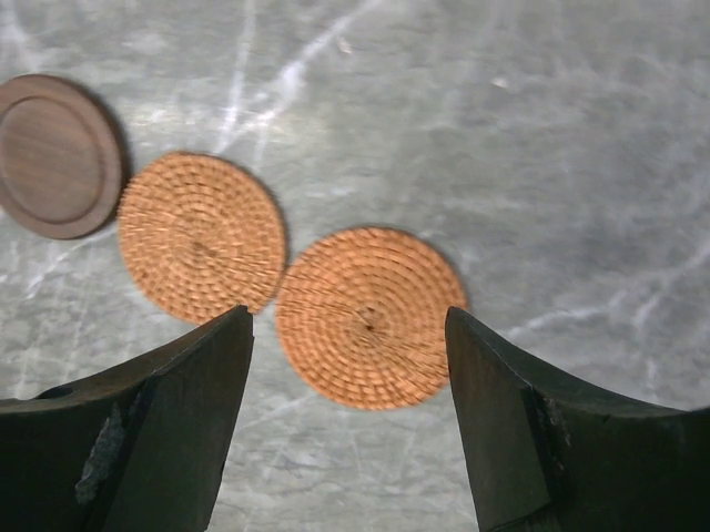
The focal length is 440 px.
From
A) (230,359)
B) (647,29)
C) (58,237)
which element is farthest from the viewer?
(58,237)

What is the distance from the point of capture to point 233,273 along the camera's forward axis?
0.242 metres

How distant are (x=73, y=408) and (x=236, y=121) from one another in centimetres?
19.2

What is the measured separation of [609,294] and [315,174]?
6.48 inches

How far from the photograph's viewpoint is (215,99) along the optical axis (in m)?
0.226

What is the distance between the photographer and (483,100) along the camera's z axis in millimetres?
209

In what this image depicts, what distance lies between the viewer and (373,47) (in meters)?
0.209

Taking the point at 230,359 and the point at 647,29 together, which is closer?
the point at 230,359

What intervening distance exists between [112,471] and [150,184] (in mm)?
201

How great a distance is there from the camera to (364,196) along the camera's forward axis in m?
0.228

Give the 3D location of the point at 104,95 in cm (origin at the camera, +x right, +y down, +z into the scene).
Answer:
(-14.0, -9.1, 23.3)

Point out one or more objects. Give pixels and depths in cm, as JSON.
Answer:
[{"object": "woven coasters", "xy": [201, 237], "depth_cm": 24.0}]

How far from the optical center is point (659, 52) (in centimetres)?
19.4

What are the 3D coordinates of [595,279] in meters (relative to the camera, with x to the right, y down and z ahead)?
(0.119, 0.008, 0.223)

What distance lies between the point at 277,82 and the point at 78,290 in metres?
0.178

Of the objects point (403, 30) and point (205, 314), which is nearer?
point (403, 30)

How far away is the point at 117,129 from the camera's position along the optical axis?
9.30 inches

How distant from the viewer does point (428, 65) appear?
0.683 feet
